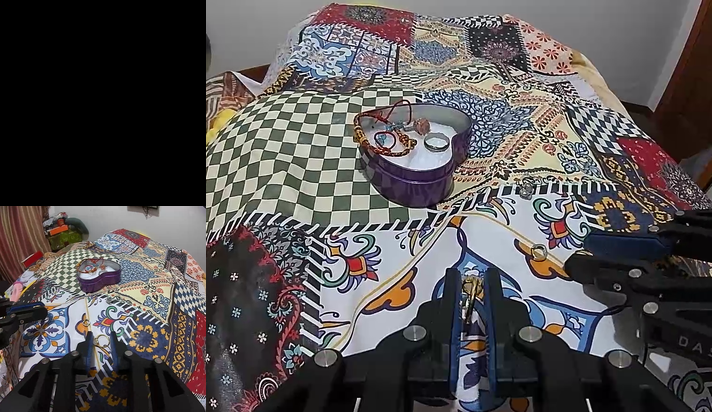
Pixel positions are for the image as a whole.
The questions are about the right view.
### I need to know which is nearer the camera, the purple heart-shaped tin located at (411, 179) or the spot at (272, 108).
purple heart-shaped tin located at (411, 179)

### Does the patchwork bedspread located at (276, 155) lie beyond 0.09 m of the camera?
Yes.

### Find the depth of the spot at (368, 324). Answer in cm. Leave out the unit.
13.5

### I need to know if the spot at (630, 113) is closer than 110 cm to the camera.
No.

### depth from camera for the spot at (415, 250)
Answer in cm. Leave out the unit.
18.4

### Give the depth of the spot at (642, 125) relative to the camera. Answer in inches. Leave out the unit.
68.9

